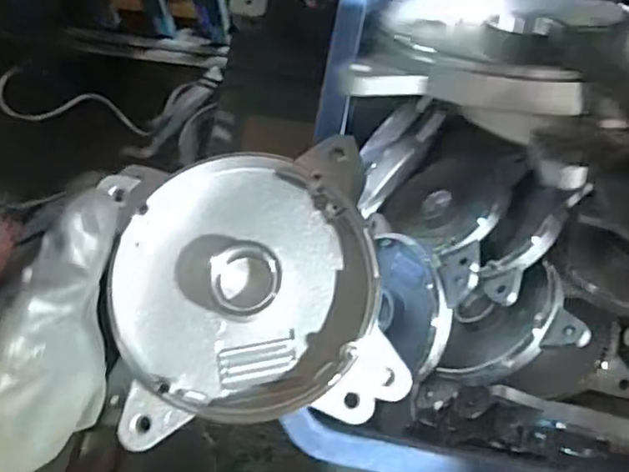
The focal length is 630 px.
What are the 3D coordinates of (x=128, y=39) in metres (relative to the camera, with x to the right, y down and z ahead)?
(-0.389, -0.410, 1.309)

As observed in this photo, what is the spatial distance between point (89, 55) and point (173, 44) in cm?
17.7

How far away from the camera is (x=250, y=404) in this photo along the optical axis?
31.8 centimetres

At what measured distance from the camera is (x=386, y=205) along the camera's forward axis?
0.68 m

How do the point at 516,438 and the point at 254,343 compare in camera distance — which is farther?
the point at 516,438

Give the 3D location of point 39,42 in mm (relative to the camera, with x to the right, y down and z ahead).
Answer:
(-555, -390, 1267)

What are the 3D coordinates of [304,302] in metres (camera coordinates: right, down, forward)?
(-0.005, 0.035, 0.335)

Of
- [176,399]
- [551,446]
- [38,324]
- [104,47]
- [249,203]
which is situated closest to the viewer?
[38,324]

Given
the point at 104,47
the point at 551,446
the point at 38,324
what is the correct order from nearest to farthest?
the point at 38,324
the point at 551,446
the point at 104,47

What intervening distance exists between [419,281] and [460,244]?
0.161 feet

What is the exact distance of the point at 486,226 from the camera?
21.96 inches

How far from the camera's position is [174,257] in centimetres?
34.1

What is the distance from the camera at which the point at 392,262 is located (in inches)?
23.11

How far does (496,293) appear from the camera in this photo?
524 mm

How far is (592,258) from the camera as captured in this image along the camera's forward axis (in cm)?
57.2

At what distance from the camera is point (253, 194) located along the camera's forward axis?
0.35m

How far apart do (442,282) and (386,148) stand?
0.14 m

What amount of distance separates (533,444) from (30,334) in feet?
1.56

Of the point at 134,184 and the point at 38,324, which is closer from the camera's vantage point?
the point at 38,324

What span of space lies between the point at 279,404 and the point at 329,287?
0.216ft

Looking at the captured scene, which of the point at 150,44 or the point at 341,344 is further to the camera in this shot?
the point at 150,44

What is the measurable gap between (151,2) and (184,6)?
0.18m

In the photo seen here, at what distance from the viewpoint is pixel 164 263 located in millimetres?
338
